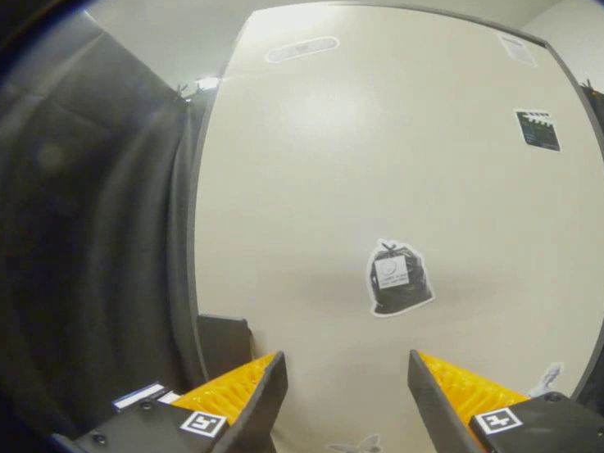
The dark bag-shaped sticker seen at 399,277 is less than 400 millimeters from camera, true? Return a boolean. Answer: True
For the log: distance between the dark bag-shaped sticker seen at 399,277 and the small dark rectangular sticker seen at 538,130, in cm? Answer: Approximately 22.0 centimeters
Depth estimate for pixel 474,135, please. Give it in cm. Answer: Approximately 18.6 centimeters
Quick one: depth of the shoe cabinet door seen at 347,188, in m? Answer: Approximately 0.206 meters
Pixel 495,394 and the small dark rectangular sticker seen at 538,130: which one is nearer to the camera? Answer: Pixel 495,394
